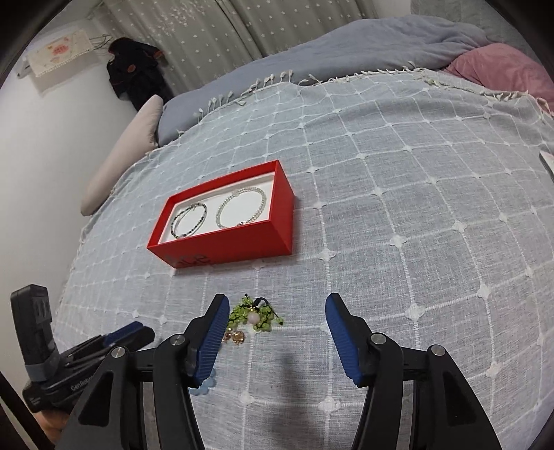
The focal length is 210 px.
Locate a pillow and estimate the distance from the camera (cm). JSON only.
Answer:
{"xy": [121, 156], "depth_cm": 69.2}

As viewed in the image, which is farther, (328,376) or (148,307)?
(148,307)

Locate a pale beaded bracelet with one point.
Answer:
(241,208)

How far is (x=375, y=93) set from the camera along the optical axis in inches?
13.45

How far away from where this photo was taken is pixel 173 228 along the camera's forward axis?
0.269 metres

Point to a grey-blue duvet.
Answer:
(346, 52)

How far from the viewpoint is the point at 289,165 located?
1.010 feet

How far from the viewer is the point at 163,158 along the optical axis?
608 mm

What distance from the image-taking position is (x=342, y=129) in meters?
0.311

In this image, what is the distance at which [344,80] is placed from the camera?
431mm

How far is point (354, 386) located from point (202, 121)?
79.1cm

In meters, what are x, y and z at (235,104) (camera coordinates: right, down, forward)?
(-0.141, -0.457, 0.581)

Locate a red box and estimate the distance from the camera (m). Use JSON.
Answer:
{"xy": [242, 244], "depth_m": 0.214}

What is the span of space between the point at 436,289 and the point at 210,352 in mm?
176

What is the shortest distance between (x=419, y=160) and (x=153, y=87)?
2426 mm

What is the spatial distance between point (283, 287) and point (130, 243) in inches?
15.47

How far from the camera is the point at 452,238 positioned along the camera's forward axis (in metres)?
0.157

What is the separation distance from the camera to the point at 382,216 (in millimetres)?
203

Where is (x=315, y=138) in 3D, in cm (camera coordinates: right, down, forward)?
(6.2, -17.7, 32.4)

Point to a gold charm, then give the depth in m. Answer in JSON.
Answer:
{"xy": [235, 338], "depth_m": 0.195}

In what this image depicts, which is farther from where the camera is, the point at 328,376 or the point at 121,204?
the point at 121,204

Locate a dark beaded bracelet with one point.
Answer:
[190,220]
